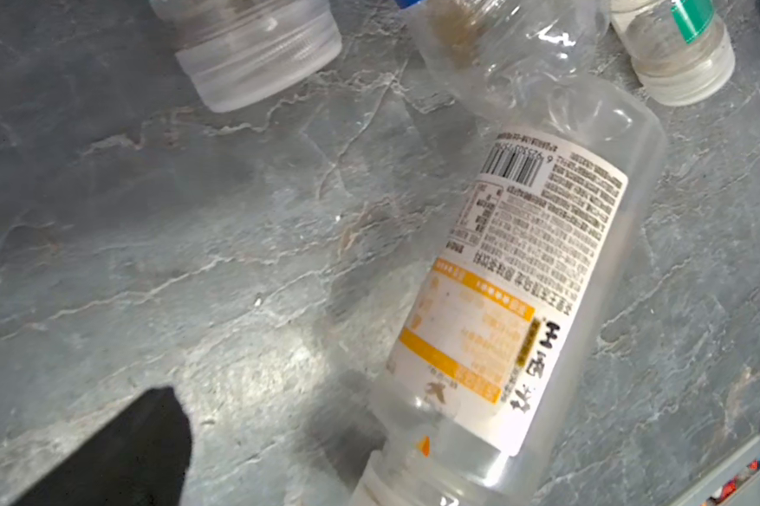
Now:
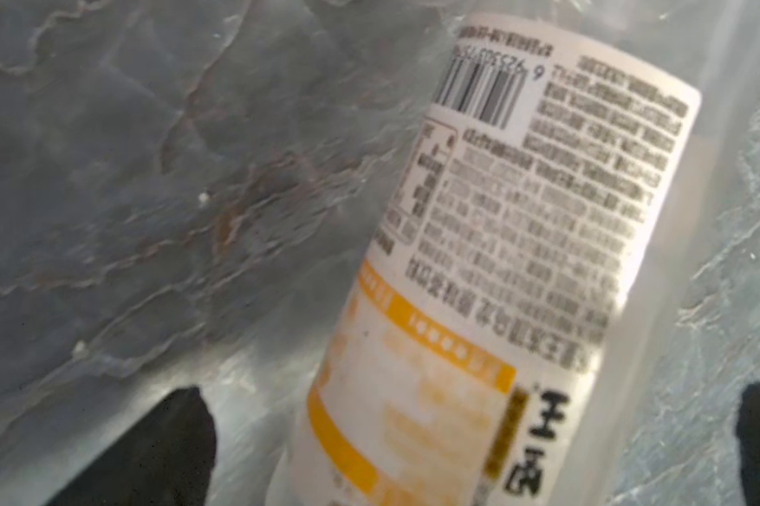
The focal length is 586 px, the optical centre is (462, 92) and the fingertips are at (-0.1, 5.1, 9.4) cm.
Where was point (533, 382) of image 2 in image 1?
[542, 316]
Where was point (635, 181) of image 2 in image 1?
[596, 217]
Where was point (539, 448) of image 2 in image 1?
[544, 352]
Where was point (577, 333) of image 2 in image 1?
[565, 292]
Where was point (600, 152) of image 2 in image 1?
[580, 201]
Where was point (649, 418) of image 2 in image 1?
[582, 419]
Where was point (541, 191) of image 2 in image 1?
[550, 218]
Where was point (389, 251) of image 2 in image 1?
[460, 251]
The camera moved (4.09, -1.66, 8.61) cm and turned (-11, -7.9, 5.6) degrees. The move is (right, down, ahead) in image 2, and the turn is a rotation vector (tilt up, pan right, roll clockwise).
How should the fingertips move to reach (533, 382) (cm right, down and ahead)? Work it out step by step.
Match in image 1: (542, 316)
Lens distortion: small
Without the rotation = (542, 316) rotated by (11, 7.9, -5.6) degrees = (636, 187)
Parallax in y = 187 - 382 = -195 px
Pixels from centre = 187 - 92 = 95 px
Depth = (focal length × move down - pixels from centre × move ahead) / parallax = (586 × (-1.66) - 95 × 8.61) / (-195) = (-972.76 - 817.95) / (-195) = -1790.71 / (-195) = 9.2 cm
Right of the camera ≈ 1.1 cm
Down from the camera ≈ 4.3 cm
From the fingertips = (right, down, depth) - fingertips = (1.1, 4.3, 9.2) - (-0.1, 5.1, 9.4) = (1.2, -0.8, -0.2) cm
Between the fingers? yes
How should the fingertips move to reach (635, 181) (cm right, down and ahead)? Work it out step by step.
Match in image 1: (596, 217)
Lens distortion: small, but non-square pixels can throw off triangulation
Depth ≈ 9.2 cm
Right of the camera = (x - centre x) × depth / focal length = (635 - 462) × 9.2 / 586 = 2.7 cm
Down from the camera = (y - centre y) × depth / focal length = (181 - 92) × 9.2 / 586 = 1.4 cm
From the fingertips = (right, down, depth) - fingertips = (2.7, 1.4, 9.2) - (-0.1, 5.1, 9.4) = (2.8, -3.7, -0.2) cm
Between the fingers? no
